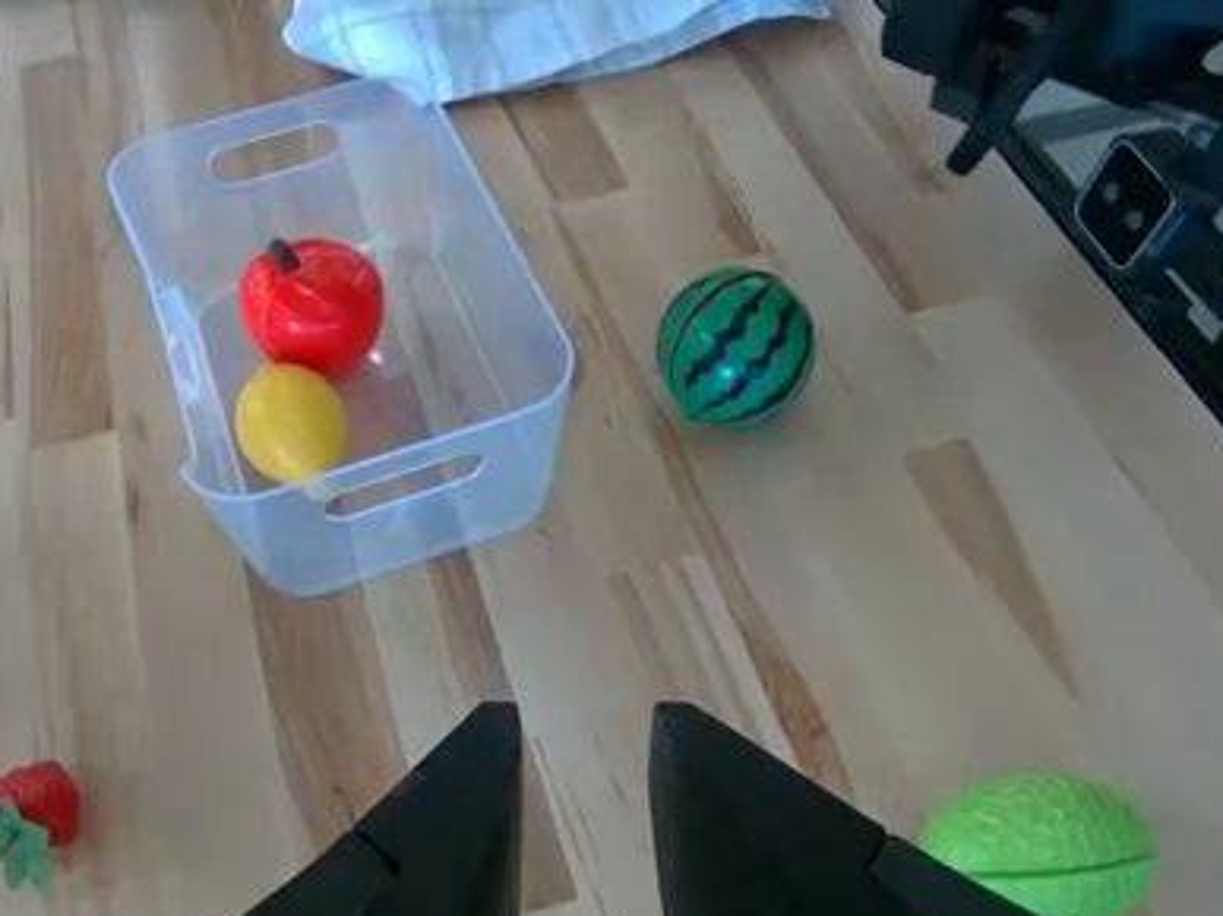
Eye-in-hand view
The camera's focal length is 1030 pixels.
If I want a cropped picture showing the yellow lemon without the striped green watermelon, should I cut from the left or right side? right
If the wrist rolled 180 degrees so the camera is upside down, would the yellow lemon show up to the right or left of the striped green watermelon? right
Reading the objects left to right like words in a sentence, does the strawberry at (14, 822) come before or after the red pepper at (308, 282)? before
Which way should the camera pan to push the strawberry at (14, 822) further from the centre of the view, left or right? right
